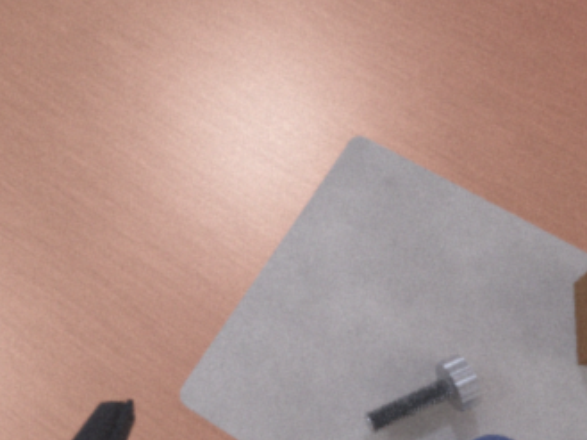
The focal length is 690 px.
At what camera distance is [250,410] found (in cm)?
37.9

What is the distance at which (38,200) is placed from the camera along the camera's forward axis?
43.0cm

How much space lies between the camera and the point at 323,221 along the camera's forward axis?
428 mm

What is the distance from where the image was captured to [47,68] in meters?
0.473

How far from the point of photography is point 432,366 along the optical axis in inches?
15.41
